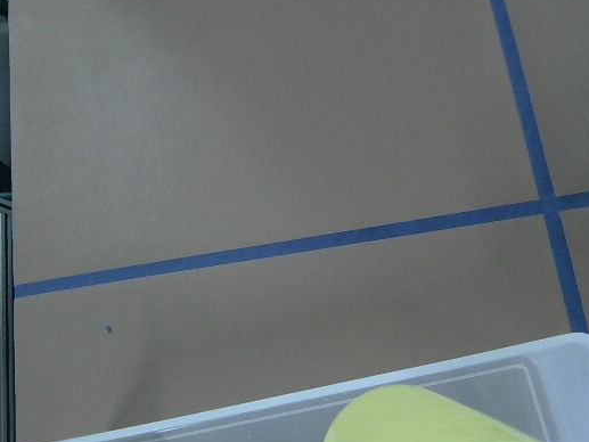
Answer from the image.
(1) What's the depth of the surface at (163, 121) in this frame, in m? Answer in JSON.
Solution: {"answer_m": 0.41}
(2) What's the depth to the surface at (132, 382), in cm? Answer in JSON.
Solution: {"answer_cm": 37}
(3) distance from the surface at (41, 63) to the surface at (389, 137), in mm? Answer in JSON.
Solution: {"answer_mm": 297}
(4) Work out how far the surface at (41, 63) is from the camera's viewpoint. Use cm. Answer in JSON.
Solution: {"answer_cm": 45}
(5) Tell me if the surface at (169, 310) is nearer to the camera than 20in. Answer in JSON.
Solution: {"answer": true}
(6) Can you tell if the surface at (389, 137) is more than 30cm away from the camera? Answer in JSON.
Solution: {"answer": true}
